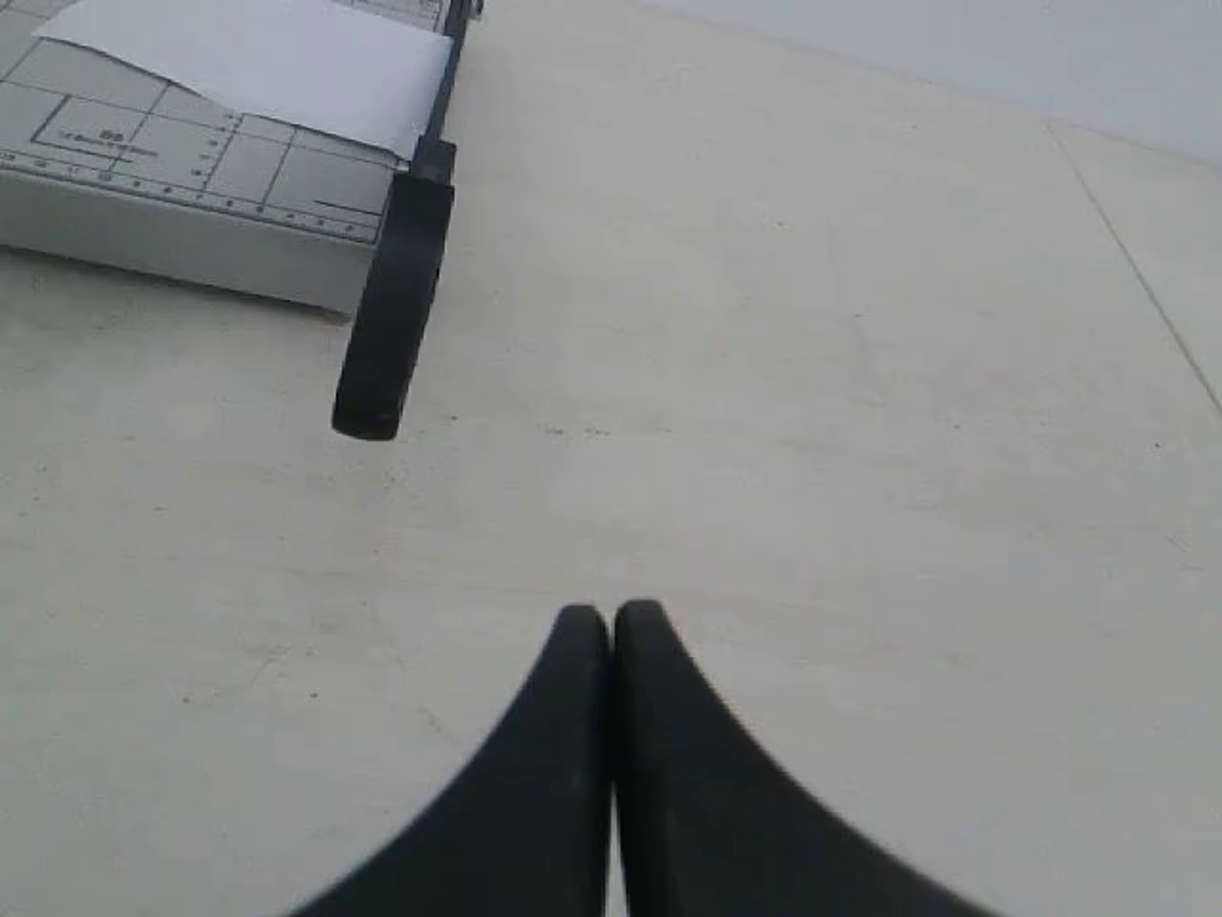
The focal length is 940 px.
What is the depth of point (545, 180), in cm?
45.6
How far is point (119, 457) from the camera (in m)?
0.290
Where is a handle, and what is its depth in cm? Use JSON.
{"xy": [398, 316], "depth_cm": 26.7}
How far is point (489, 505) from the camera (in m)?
0.313
